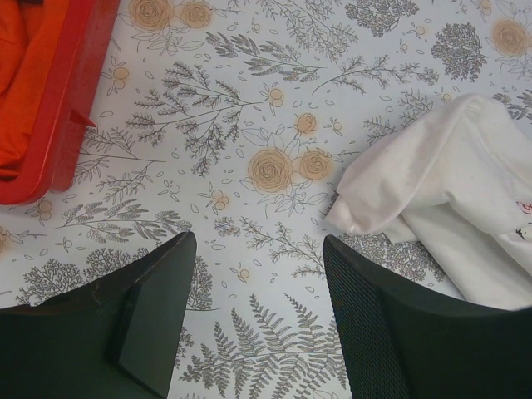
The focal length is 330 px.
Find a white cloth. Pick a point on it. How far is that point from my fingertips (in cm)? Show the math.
Where the fingertips would meet: pixel (256, 242), depth: about 14.9 cm
White cloth: pixel (445, 182), depth: about 23.7 cm
Ahead = object depth - fingertip depth = 23.7 - 14.9 = 8.8 cm
Right of the fingertips: about 13.8 cm
Down from the fingertips: about -3.3 cm
Total distance = sqrt(ahead^2 + right^2 + down^2) = sqrt(8.8^2 + 13.8^2 + (-3.3)^2) = 16.7 cm
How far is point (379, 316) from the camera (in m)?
0.079
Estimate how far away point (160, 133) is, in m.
0.283
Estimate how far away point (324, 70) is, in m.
0.306
